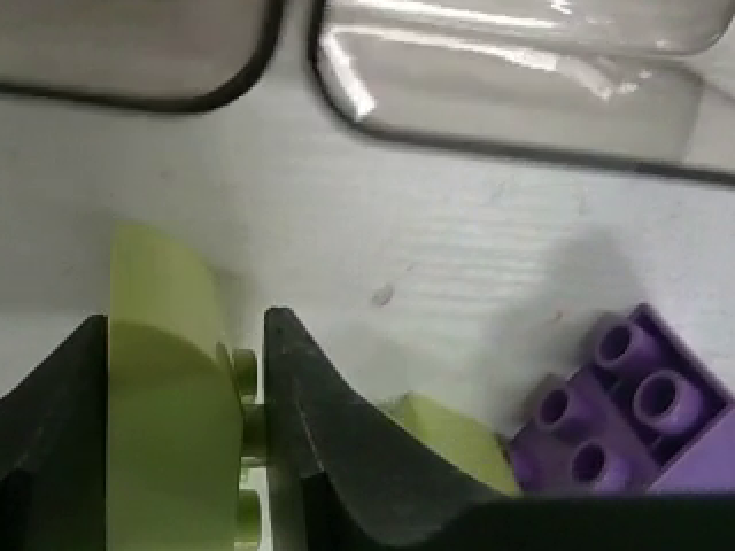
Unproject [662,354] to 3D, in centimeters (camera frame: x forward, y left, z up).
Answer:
(16.3, -4.9, -1.3)

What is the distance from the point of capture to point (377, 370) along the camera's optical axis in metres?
0.171

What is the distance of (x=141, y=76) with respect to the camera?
0.138m

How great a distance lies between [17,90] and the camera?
0.443 ft

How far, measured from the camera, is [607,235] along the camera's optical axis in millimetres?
166

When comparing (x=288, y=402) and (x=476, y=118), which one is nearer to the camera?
(x=288, y=402)

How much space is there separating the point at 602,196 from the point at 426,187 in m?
0.031

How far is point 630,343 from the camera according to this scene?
6.47 inches

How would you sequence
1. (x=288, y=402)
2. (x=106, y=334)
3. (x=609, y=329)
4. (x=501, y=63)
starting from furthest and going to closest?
(x=609, y=329) → (x=501, y=63) → (x=106, y=334) → (x=288, y=402)

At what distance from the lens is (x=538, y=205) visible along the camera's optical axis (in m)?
0.161

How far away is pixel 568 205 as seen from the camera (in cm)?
16.2

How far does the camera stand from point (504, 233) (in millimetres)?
162

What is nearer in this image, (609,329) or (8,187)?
(8,187)

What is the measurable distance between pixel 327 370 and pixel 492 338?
6.4 cm

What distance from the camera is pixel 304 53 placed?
0.141 meters

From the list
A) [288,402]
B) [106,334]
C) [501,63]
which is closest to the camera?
[288,402]

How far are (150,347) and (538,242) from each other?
7.3 cm

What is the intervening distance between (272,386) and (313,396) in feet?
0.048

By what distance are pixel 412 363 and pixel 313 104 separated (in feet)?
0.175

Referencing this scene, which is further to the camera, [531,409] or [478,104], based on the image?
[531,409]

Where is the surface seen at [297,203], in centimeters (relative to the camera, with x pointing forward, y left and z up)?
(15.3, 1.2, 1.2)

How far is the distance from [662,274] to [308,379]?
87mm

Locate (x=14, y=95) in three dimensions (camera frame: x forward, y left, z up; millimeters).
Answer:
(135, 55, 28)
